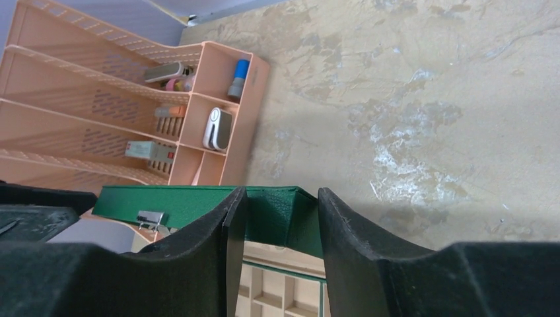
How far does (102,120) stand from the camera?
22.56 inches

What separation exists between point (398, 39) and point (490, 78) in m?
0.113

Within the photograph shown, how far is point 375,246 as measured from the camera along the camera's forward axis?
0.073m

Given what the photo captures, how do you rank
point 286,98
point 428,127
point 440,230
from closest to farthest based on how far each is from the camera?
point 440,230, point 428,127, point 286,98

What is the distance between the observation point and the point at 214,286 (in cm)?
7.9

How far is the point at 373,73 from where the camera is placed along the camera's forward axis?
0.357 meters

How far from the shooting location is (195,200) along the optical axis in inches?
6.91

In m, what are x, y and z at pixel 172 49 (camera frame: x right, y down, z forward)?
(-0.204, -0.204, 0.512)

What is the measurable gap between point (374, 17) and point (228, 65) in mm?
238

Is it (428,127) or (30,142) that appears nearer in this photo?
(428,127)

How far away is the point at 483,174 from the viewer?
0.271 m

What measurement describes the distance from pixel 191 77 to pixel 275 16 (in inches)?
7.16

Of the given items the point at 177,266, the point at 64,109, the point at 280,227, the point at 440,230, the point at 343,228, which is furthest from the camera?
the point at 64,109

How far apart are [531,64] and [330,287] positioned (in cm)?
29.4

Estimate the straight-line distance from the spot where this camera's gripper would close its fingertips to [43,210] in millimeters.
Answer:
192

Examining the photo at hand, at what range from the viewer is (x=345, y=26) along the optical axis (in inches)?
15.47

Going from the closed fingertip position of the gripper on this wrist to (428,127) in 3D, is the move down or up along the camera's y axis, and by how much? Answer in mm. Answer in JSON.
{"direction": "up", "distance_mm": 54}

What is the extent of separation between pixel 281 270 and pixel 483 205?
0.702ft

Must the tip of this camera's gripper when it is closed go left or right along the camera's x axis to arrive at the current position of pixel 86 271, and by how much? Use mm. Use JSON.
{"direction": "left", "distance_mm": 22}

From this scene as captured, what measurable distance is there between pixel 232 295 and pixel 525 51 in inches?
13.04

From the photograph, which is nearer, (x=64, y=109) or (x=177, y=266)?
(x=177, y=266)

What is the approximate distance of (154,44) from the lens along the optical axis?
50.4 cm

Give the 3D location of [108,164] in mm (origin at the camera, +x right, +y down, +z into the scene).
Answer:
(-361, 3, 580)

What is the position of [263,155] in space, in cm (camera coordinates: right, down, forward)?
(-3.5, -1.2, 44.7)

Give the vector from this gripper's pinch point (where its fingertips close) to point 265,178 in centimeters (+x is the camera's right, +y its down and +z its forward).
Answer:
(-2.9, 0.8, 28.8)

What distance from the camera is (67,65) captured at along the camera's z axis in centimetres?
46.7

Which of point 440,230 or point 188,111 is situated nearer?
point 440,230
